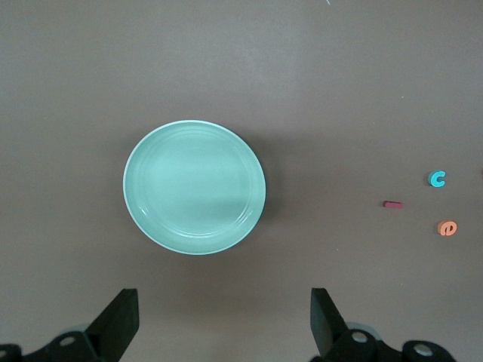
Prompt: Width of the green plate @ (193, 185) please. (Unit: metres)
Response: My estimate is 0.198 metres.

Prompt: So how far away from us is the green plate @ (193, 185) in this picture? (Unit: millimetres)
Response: 430 millimetres.

